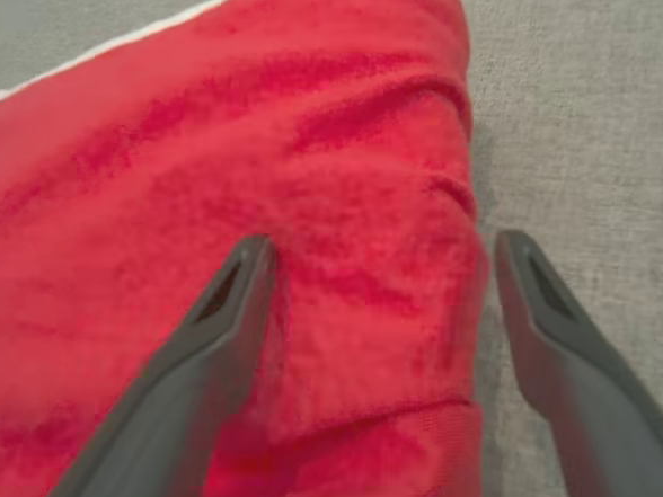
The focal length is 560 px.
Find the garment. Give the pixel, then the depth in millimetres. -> (151, 229), 114 millimeters
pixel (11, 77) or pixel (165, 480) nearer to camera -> pixel (165, 480)
